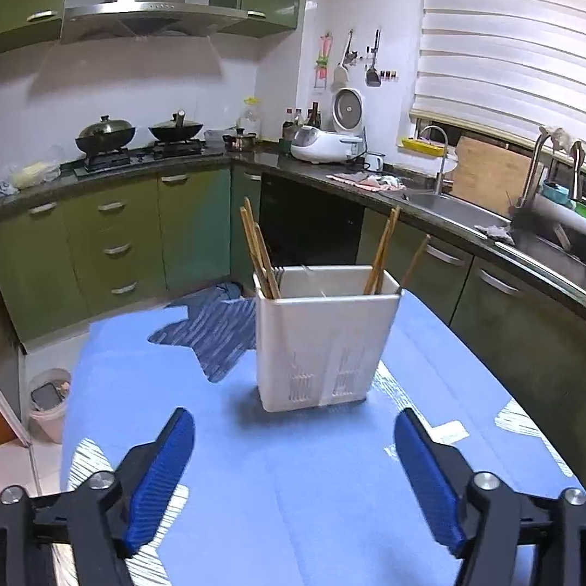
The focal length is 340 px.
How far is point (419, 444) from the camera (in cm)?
9.5
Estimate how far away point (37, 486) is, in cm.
85.7
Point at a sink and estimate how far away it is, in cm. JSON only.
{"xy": [542, 251], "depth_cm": 82.4}
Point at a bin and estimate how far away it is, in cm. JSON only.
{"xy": [49, 398], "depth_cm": 100.4}
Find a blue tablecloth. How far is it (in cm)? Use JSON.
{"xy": [297, 545], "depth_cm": 26.3}
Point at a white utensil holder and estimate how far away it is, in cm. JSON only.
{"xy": [324, 343], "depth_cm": 33.7}
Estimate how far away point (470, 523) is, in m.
0.064
